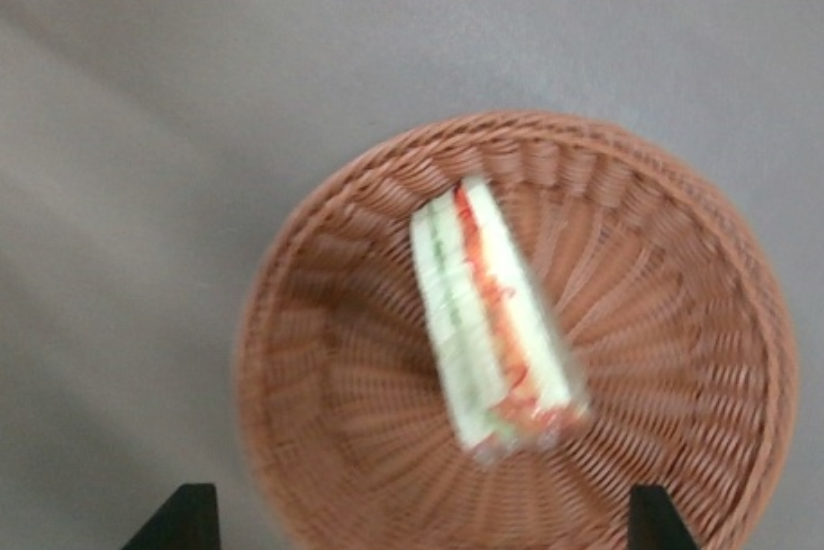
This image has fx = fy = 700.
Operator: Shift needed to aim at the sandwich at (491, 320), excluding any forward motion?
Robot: 18mm right; 6mm up
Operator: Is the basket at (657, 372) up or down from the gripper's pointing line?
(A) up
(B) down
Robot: B
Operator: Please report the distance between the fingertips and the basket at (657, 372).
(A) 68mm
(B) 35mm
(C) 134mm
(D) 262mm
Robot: D
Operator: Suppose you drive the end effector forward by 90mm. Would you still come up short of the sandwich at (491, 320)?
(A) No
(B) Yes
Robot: B
